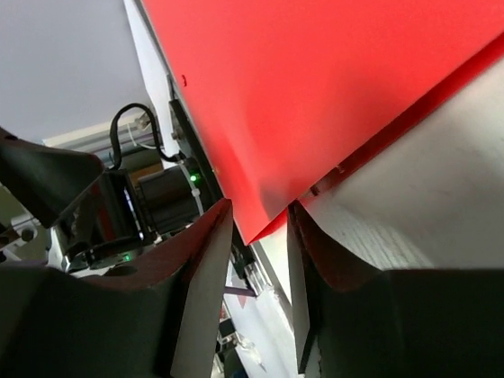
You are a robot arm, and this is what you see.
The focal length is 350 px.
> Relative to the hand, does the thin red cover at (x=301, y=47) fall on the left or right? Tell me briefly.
I'd say right.
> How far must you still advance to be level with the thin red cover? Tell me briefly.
About 2.0 centimeters.
